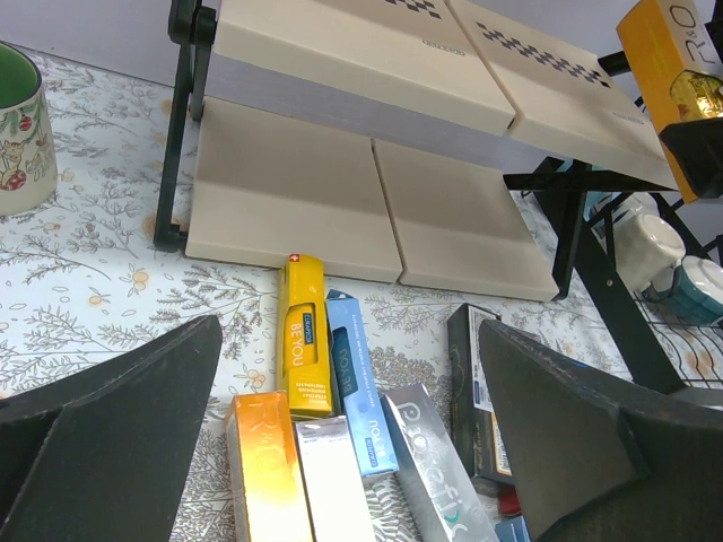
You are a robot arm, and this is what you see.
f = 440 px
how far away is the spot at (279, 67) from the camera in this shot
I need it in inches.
Maybe 11.4 in.
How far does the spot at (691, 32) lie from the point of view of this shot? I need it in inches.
It's about 14.7 in away.
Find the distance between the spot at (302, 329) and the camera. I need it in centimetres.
Roughly 40.3 cm from the viewpoint.
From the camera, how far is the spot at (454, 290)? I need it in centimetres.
Depth: 54.7 cm.
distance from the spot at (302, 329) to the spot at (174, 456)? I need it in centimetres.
They're about 29.0 cm apart.
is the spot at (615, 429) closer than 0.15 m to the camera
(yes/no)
yes
